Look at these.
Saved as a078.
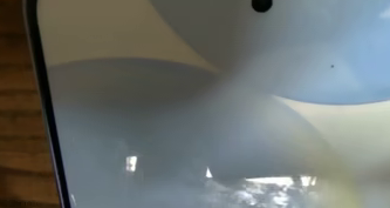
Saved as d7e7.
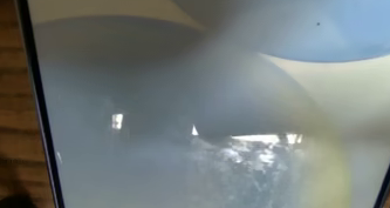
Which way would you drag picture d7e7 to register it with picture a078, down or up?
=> down
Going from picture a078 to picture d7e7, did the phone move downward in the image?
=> no
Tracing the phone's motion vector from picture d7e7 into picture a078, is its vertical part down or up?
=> down
